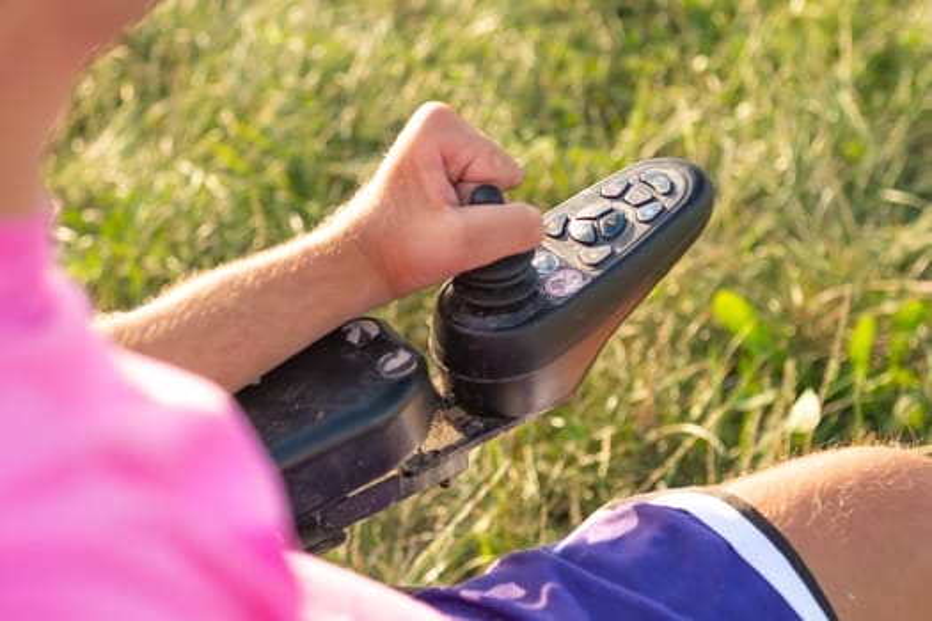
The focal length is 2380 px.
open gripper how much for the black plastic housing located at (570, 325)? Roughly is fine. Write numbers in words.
seven centimetres

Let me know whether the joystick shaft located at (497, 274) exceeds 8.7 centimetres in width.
no

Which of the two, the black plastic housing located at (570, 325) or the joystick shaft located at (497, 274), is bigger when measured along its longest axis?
the black plastic housing

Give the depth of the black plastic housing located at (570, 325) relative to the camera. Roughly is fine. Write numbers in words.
one hundred thirty-four centimetres

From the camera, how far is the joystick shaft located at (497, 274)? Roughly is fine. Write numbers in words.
one hundred thirty-three centimetres

